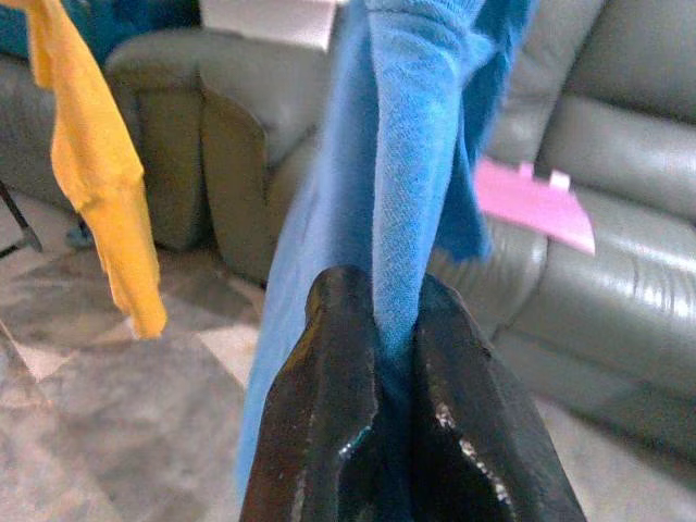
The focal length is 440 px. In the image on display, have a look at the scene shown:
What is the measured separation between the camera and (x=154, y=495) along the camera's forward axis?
2.409 ft

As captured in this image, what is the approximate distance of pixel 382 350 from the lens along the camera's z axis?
6.8 cm

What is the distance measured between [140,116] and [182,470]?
704 millimetres

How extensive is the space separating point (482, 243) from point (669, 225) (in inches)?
45.81

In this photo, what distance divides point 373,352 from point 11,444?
37.87 inches

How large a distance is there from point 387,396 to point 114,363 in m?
0.990

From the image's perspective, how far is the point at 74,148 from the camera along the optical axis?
0.581 meters

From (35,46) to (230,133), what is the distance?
334mm

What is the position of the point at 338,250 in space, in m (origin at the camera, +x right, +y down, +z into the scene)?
(-0.003, -0.002, 0.101)

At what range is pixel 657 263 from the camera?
896 millimetres

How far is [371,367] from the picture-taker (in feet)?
0.201

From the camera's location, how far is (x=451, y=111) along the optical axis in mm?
75

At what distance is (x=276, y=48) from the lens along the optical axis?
0.965m

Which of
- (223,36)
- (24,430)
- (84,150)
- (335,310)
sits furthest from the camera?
(223,36)

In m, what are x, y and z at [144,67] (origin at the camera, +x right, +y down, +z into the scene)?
(-0.410, -0.376, 0.862)

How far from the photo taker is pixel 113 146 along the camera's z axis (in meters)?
0.600

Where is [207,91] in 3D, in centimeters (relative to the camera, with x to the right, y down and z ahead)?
(-28.1, -32.3, 84.8)

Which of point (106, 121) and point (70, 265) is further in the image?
point (70, 265)

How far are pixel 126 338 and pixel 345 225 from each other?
39.20 inches

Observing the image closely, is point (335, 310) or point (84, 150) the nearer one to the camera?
point (335, 310)

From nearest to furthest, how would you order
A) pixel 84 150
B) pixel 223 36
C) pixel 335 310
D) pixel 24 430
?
pixel 335 310 → pixel 84 150 → pixel 24 430 → pixel 223 36

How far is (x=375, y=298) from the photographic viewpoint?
0.070 meters

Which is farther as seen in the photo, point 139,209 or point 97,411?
point 97,411
